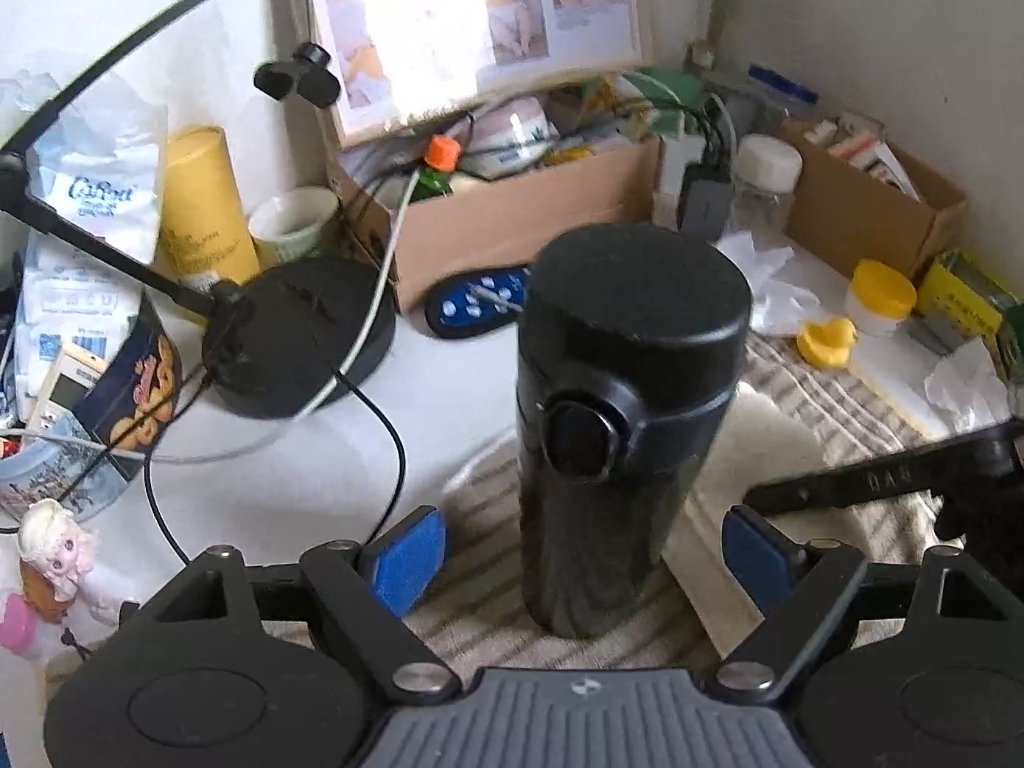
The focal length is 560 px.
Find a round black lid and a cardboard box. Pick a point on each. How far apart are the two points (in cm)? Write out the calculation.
Round black lid: pixel (644, 304), depth ≈ 12.7 cm
Cardboard box: pixel (845, 218), depth ≈ 49.3 cm
Offset in the image plane ≈ 28.8 cm
Depth offset = 49.3 - 12.7 = 36.6 cm
Straight-line distance = sqrt(offset in the image plane^2 + depth offset^2) = sqrt(28.8^2 + 36.6^2) = 46.6 cm
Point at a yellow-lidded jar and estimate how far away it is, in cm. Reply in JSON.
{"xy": [882, 295], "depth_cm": 45.1}
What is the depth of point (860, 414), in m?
0.399
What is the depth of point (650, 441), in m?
0.137
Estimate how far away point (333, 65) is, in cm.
37.9
